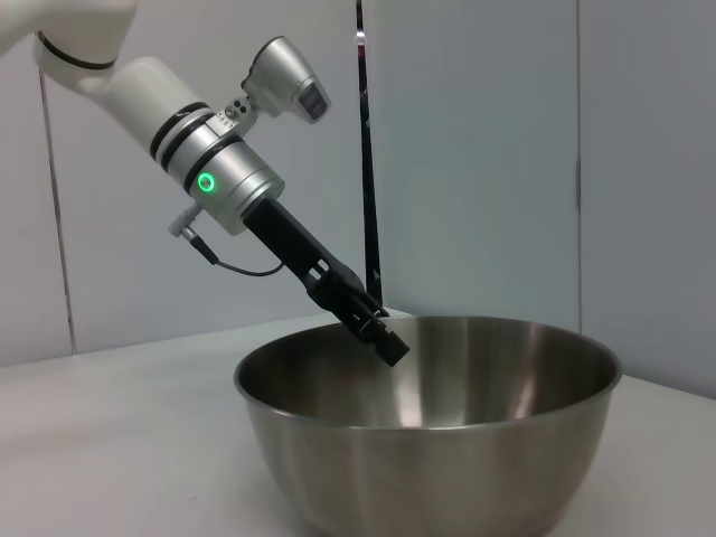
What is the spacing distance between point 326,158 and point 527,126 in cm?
33.7

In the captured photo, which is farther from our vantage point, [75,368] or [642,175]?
[75,368]

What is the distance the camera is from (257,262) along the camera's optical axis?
92.4cm

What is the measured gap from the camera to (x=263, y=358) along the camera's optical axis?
1.462 ft

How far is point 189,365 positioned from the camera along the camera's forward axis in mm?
751

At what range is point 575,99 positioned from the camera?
642 millimetres

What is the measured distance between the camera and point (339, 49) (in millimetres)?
941

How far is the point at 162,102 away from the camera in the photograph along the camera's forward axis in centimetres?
47.7

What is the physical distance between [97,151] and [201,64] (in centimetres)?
16.7

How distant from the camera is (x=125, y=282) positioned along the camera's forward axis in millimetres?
841

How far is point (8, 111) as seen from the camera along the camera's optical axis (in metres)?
0.75

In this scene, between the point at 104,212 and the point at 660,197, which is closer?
the point at 660,197

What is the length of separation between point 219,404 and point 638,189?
41.9 centimetres

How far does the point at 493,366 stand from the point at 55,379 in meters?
0.48

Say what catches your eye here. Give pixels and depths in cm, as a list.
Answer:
- bowl [435, 435]: 30.4 cm

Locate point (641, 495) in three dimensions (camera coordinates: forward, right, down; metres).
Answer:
(0.418, 0.168, 0.137)

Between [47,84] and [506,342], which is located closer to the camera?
[506,342]

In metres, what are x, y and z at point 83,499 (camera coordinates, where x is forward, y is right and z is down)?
(0.445, -0.183, 0.149)
